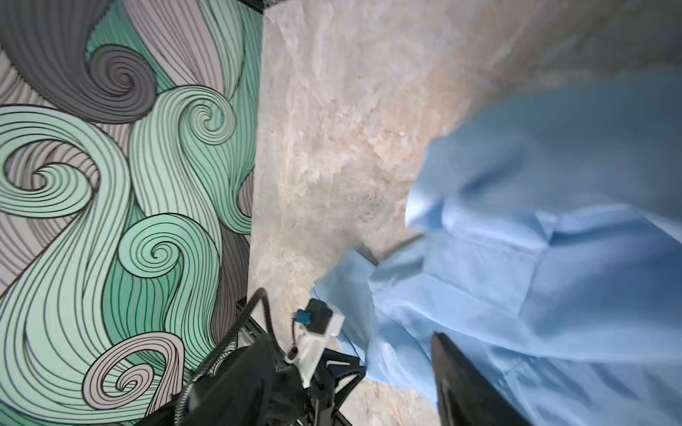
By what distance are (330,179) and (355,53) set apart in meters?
0.193

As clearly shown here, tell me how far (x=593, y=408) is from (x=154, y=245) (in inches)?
28.40

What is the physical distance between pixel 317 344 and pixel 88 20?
1.933ft

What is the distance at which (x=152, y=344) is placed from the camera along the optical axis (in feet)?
1.884

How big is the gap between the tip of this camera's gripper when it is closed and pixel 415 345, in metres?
0.253

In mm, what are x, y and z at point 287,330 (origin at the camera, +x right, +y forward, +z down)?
(-146, 560, 265)

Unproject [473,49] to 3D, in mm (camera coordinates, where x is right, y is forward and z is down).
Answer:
(141, 276, -172)

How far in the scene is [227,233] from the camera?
2.132 feet

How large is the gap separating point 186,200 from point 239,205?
126 mm

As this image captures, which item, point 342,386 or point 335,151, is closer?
point 342,386

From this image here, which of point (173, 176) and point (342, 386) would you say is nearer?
point (342, 386)

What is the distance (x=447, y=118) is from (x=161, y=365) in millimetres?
821

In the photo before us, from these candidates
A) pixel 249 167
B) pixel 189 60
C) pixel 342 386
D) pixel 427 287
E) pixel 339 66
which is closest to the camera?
pixel 427 287

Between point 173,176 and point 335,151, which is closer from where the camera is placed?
point 335,151

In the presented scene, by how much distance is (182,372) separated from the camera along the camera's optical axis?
647 millimetres

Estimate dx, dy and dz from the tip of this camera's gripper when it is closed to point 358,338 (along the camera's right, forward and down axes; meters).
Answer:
(0.016, 0.306, 0.151)

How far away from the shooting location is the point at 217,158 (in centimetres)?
58.1

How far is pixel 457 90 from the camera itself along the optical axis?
289 mm

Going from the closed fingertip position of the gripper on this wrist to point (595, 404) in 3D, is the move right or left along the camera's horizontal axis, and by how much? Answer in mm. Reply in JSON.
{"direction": "right", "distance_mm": 208}

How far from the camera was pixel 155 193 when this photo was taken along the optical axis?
1.659 ft

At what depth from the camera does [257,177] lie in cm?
59.4

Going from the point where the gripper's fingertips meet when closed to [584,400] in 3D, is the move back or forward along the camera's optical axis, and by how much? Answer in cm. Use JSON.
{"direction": "forward", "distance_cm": 11.1}

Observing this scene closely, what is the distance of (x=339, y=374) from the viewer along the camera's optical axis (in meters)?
0.321

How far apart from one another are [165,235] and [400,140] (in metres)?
0.548

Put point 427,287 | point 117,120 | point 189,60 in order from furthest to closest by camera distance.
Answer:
1. point 189,60
2. point 117,120
3. point 427,287

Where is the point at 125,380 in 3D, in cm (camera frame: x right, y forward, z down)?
(-51.7, 54.9, 36.6)

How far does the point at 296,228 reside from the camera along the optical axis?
1.671ft
